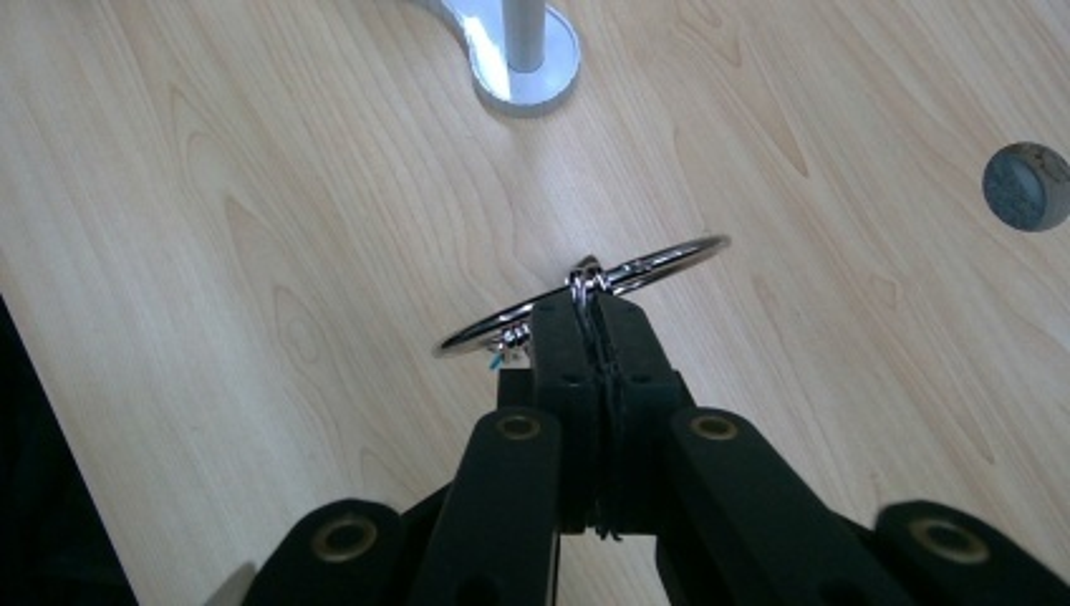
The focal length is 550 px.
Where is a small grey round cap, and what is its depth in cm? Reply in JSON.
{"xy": [1028, 185], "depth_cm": 29.6}
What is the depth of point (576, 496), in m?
0.081
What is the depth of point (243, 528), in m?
0.273
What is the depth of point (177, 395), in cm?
27.9
